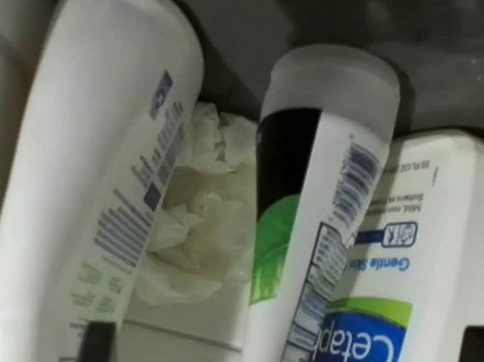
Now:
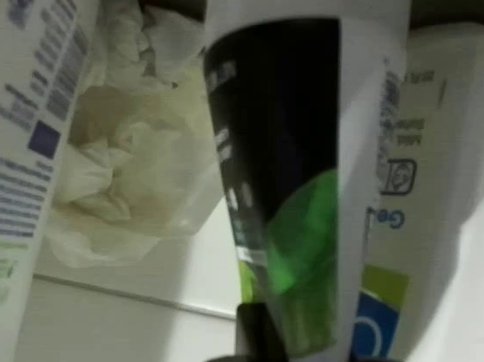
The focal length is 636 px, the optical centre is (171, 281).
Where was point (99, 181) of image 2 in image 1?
[178, 236]
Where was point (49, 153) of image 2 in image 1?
[153, 207]
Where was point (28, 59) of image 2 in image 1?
[154, 140]
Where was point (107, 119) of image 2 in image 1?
[187, 191]
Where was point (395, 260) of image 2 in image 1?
[402, 293]
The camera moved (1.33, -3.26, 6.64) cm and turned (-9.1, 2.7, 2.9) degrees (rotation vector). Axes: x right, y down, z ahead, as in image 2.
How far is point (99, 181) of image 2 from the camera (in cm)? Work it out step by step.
In image 1: (178, 236)
Lens distortion: small
Corrected for the turn = (178, 236) rotated by (9.1, -2.7, -2.9) degrees = (143, 133)
Disparity in y = 133 - 181 = -48 px
Pixels from centre = 133 - 281 = -148 px
Depth = (focal length · move down - pixels from centre · move ahead) / disparity = (636 · (-3.26) - (-148) · 6.64) / (-48) = (-2073.36 - (-982.72)) / (-48) = -1090.64 / (-48) = 22.7 cm
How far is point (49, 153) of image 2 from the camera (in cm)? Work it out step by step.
In image 1: (153, 207)
Lens distortion: small
Corrected for the turn = (153, 207) rotated by (9.1, -2.7, -2.9) degrees = (115, 103)
Disparity in x = 115 - 49 = 66 px
Pixels from centre = 115 - 171 = -56 px
Depth = (focal length · move right - pixels from centre · move ahead) / disparity = (636 · 1.33 - (-56) · 6.64) / 66 = (845.88 - (-371.84)) / 66 = 1217.72 / 66 = 18.5 cm
